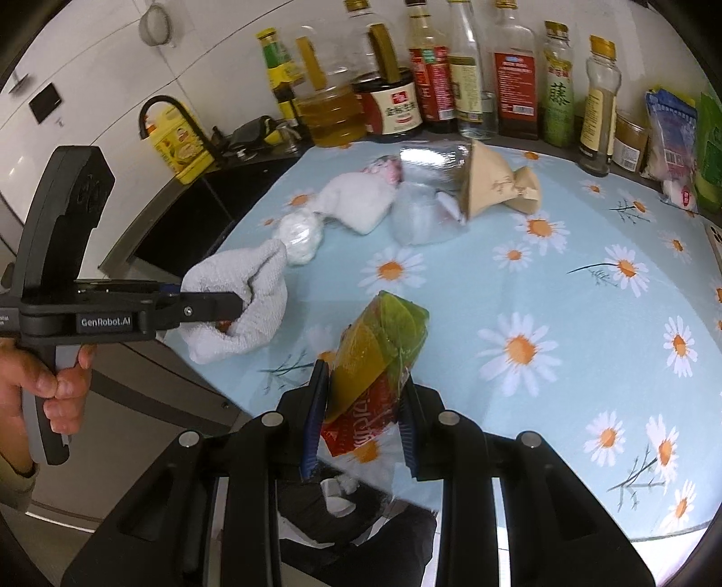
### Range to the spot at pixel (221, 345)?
6.0 inches

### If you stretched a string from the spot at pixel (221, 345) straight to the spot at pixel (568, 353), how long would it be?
9.5 inches

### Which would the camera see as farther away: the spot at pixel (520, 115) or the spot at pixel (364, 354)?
The spot at pixel (520, 115)

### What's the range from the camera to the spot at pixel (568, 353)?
6.3 inches

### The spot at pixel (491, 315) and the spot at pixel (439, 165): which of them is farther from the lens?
The spot at pixel (439, 165)

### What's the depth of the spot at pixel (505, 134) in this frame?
13.0 inches

